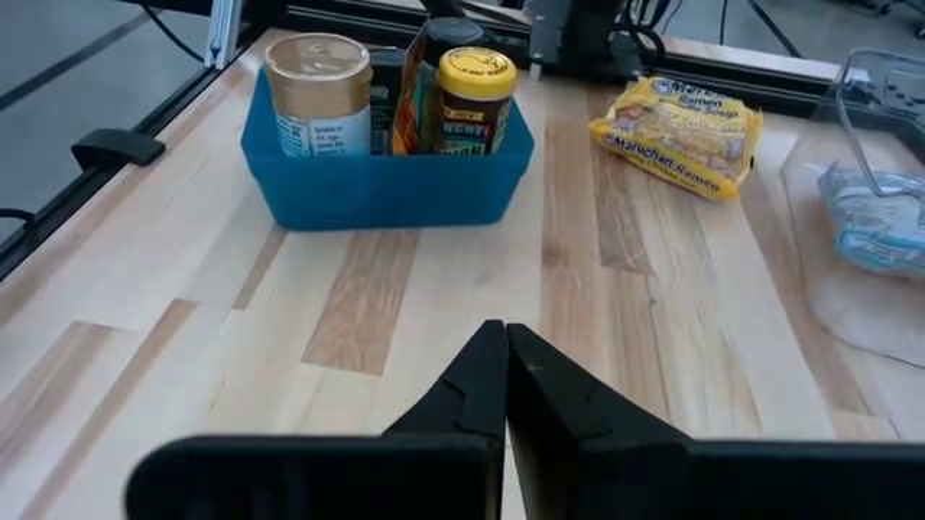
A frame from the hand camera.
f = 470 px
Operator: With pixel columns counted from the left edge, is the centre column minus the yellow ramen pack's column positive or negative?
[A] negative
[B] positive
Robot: A
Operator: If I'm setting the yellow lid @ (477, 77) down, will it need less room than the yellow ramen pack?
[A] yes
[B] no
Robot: A
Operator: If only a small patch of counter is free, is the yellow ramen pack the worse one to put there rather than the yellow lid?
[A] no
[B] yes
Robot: B
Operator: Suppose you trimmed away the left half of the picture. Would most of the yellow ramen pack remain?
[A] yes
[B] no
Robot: A
